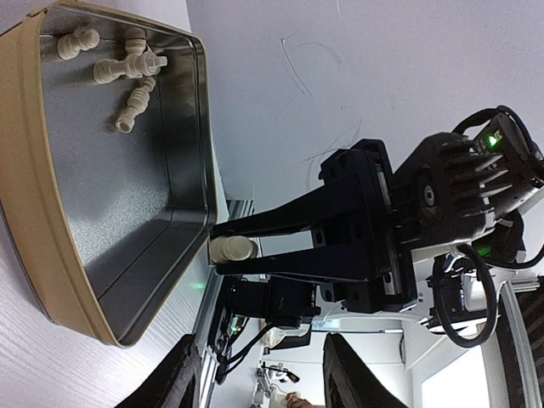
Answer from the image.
Prompt: Is pixel (71,335) nearer to the camera than pixel (463,47), or the other way round?
Response: Pixel (71,335).

Prompt: 30 cm: is pixel (324,153) farther than that from the camera? Return a boolean.
Response: True

Prompt: how far pixel (144,229) from pixel (53,375)
Response: Approximately 15.1 cm.

Prompt: At what distance from the camera does pixel (43,37) appear?
Response: Approximately 11.5 cm.

Prompt: What depth does the camera see pixel (427,370) at?
Response: Approximately 329.5 cm.

Prompt: Any idea how far pixel (71,335) is from pixel (463,47)?
Response: Approximately 54.5 cm.

Prompt: How much farther than pixel (53,375) is pixel (144,229) from the camera?
Response: Approximately 12.1 cm.

Prompt: dist pixel (427,370) to pixel (43,37)?
Response: Approximately 483.7 cm.

